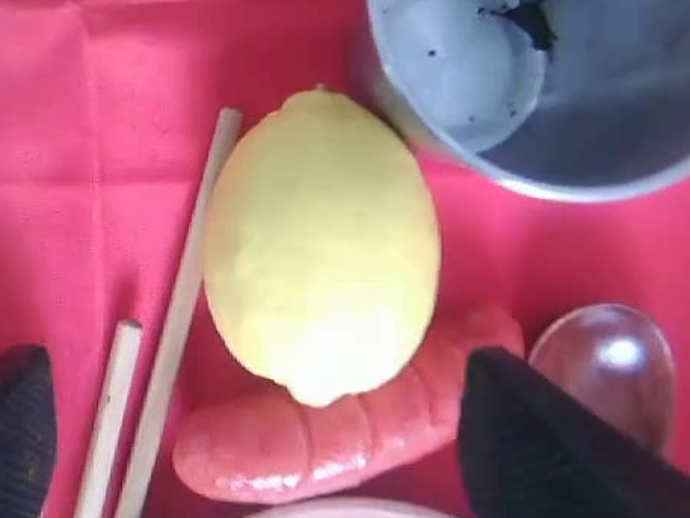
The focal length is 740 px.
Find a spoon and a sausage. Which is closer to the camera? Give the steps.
Spoon: at (604, 366), depth ≈ 20.7 cm
Sausage: at (334, 440), depth ≈ 18.1 cm
Comparison: 18.1 < 20.7
Closer: sausage
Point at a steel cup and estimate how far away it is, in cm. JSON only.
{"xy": [560, 27], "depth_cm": 20.1}
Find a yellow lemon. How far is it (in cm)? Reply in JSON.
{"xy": [322, 245], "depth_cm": 15.7}
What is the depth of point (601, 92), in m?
0.179
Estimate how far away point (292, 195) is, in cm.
16.2
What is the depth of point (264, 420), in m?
0.184
